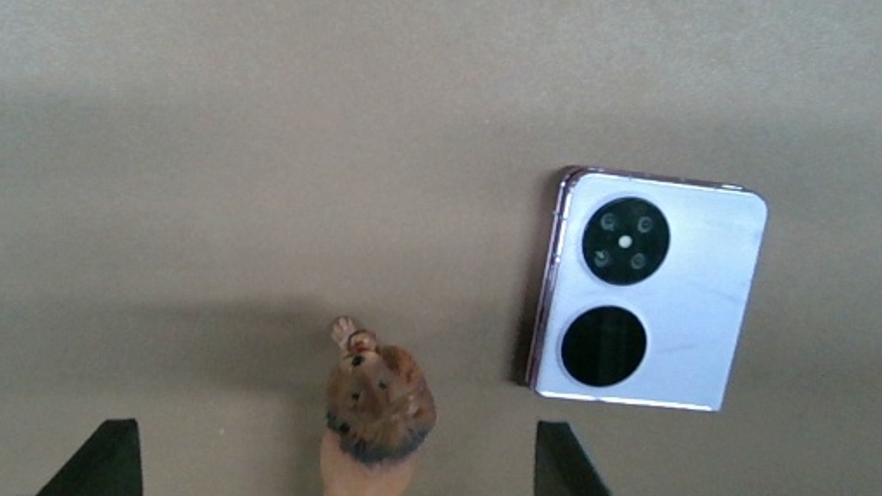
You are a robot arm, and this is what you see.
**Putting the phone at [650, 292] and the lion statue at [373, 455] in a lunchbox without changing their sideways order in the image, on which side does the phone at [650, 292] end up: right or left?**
right

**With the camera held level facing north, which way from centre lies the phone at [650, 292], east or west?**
east

